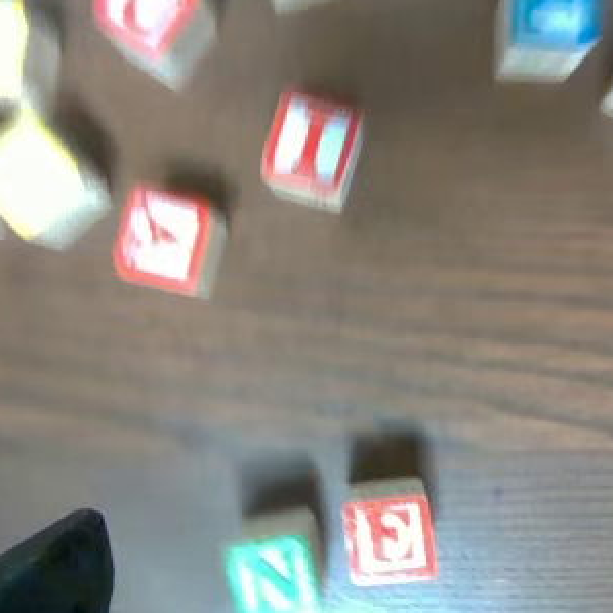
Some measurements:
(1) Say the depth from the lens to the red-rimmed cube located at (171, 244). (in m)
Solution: About 0.23 m.
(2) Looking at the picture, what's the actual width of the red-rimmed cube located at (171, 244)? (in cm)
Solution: I'd estimate 4 cm.
